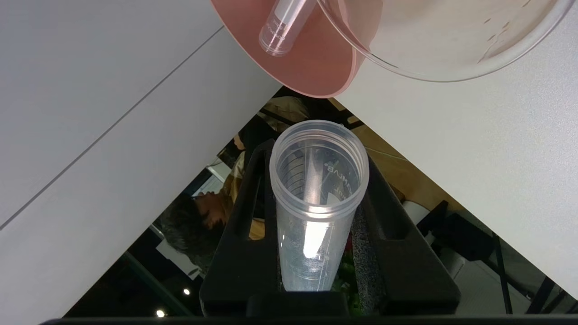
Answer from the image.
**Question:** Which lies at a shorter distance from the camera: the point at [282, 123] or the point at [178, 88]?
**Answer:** point at [178, 88]

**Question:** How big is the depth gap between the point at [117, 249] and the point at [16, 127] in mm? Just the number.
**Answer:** 386

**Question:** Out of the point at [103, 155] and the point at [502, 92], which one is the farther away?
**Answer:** point at [103, 155]

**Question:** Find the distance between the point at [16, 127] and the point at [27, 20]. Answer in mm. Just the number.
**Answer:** 103

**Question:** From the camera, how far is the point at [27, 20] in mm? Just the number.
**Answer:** 212

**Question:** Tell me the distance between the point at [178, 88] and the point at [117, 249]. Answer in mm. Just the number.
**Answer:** 438

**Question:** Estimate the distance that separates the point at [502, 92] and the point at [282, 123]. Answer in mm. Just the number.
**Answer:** 838

